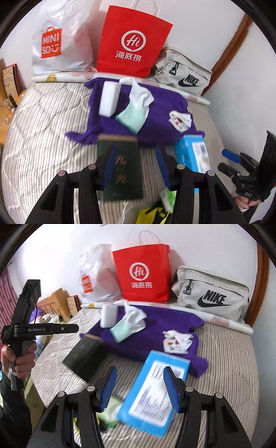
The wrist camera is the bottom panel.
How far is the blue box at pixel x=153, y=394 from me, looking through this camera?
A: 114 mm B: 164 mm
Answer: B
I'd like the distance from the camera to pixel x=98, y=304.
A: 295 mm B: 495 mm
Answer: B
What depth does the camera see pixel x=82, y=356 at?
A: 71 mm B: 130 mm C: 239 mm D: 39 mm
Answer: C
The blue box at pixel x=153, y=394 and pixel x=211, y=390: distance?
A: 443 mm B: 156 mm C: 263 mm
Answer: B
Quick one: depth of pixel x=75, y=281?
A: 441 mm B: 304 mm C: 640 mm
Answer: C
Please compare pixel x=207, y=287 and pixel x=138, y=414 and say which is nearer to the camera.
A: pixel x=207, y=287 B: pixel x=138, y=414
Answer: B
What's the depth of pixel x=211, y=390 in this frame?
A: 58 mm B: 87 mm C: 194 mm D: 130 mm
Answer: C
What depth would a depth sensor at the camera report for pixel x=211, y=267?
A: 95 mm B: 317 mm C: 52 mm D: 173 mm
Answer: B
